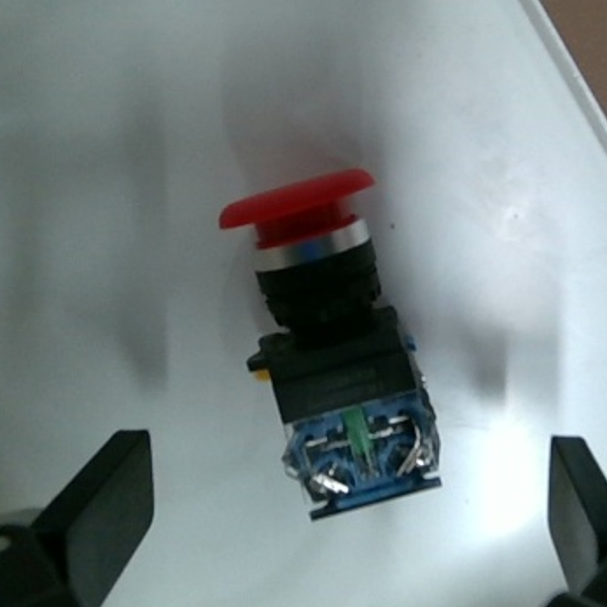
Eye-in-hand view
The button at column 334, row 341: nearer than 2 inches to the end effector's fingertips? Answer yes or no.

Yes

